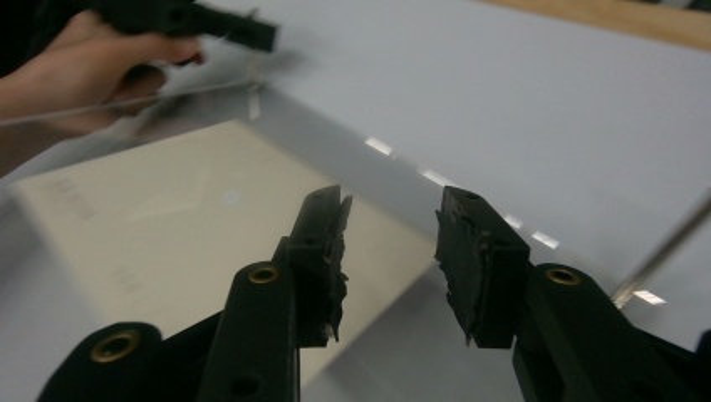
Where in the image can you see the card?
[168, 218]

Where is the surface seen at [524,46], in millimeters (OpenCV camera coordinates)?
(135, -124, 290)

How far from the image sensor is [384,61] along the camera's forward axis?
32.1 centimetres

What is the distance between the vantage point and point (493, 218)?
8.6 cm

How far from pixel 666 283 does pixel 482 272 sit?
6.42 inches

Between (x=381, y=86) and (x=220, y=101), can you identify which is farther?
(x=220, y=101)

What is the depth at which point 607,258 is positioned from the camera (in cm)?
18.9

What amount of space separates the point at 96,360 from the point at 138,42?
0.27 meters

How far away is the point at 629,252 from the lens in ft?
0.62

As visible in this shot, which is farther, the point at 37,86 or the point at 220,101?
the point at 220,101

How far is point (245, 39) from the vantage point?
290 millimetres

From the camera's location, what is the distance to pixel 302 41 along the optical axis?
1.217ft

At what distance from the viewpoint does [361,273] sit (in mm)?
216

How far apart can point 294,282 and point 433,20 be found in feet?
1.08

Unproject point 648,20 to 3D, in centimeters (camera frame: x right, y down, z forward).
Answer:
(23.7, -14.5, 29.2)

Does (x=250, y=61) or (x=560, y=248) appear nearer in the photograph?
(x=560, y=248)

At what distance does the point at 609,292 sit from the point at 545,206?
55 mm

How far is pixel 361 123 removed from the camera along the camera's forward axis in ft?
0.94
